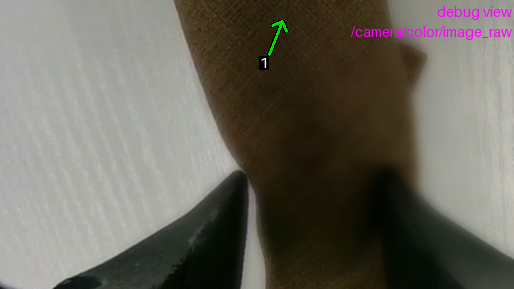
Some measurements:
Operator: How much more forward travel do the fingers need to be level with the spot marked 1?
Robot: 1.5 cm
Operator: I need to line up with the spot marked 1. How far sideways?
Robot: Left by 0.6 cm
